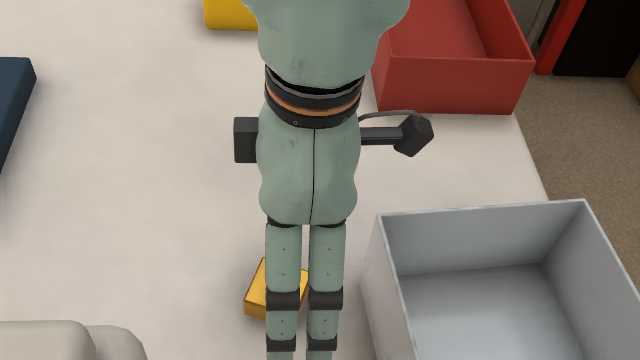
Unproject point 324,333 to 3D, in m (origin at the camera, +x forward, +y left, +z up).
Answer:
(0.415, -0.003, -0.111)

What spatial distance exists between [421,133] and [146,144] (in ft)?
1.290

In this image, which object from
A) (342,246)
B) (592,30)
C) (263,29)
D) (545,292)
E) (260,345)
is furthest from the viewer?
(592,30)

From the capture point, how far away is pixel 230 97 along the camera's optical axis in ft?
2.414

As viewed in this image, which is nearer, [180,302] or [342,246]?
[342,246]

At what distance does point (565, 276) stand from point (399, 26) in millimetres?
457

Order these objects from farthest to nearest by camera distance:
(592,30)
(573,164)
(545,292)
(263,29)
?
1. (592,30)
2. (573,164)
3. (545,292)
4. (263,29)

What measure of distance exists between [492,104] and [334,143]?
0.453 metres

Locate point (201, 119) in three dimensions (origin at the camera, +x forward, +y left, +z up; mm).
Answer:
(706, 145, 74)

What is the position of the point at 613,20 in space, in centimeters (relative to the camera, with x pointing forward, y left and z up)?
(185.3, -94.5, 51.3)

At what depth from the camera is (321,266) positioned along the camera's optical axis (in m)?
0.393

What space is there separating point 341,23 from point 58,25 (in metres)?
0.655

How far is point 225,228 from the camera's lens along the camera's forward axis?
23.84 inches

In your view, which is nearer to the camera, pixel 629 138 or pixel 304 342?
pixel 304 342

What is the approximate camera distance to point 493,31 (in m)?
0.810

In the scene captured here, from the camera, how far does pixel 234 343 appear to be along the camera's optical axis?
0.525m

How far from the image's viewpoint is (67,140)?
2.182 feet

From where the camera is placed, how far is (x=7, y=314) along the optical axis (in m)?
0.524

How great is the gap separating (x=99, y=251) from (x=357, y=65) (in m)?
0.382

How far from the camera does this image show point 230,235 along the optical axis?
0.600 m

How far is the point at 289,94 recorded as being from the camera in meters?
0.325

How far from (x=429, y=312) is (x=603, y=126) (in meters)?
1.590

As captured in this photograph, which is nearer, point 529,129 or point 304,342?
point 304,342
